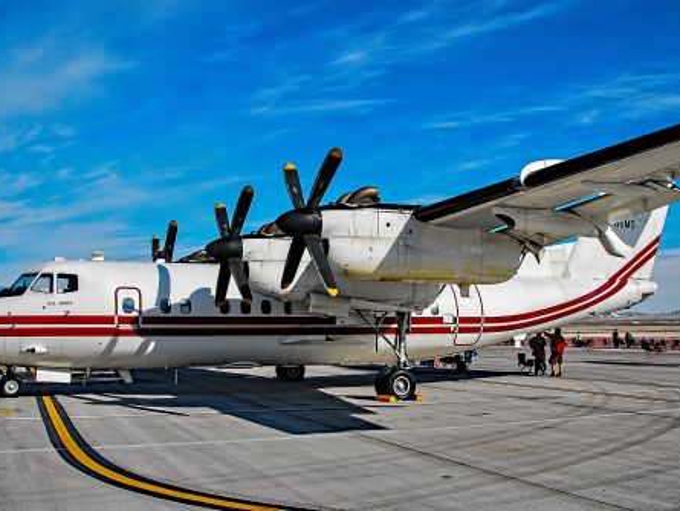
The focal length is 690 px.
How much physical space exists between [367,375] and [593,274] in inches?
346

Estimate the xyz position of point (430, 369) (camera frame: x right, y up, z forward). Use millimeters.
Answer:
(3791, -4779, 28977)

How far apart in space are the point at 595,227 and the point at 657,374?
13.5m

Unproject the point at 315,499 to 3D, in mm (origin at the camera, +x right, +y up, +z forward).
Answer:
(-268, -2707, 7728)

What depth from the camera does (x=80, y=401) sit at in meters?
16.9

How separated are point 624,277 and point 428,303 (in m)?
8.59

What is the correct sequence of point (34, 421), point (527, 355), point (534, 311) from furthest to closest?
point (527, 355) > point (534, 311) > point (34, 421)

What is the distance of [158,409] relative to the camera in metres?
15.7

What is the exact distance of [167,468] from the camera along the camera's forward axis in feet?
30.7

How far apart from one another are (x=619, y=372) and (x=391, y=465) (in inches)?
784

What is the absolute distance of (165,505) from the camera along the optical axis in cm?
745

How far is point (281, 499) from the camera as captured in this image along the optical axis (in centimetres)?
772

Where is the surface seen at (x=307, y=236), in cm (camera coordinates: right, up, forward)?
(-68, 41, 1495)

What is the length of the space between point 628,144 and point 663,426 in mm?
5643

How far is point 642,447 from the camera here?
10.8m

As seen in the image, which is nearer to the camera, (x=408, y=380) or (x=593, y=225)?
(x=593, y=225)

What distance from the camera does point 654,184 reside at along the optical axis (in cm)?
1293

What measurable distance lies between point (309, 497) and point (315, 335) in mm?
11489

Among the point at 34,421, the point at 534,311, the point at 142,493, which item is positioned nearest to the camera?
the point at 142,493

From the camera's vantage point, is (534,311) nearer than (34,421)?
No

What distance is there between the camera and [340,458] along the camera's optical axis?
10.1 metres

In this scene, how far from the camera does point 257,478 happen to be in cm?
882

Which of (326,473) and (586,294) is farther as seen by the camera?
(586,294)
